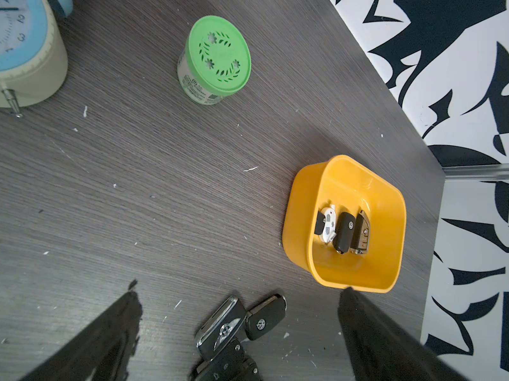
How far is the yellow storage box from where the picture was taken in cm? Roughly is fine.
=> 29
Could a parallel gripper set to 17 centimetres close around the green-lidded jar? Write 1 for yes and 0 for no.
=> 1
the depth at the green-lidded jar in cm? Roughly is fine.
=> 21
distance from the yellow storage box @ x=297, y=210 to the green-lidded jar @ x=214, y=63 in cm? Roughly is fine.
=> 20
